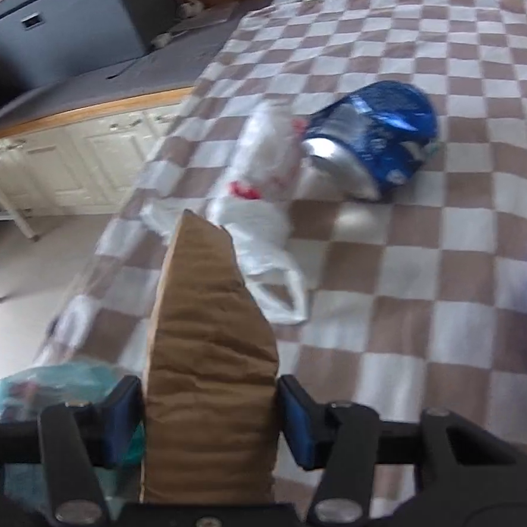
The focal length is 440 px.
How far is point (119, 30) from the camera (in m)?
1.167
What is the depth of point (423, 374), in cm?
20.8
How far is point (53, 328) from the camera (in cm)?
30.4
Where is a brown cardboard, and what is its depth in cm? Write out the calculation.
Position in the image: (209, 369)
Edge pixels: (146, 357), (278, 362)
Size in the image = sqrt((278 - 146)^2 + (362 - 357)^2) = 132 px
Physical size: about 3.8 cm
Depth = focal length * physical size / size in the image = 440 * 3.8 / 132 = 12.7 cm
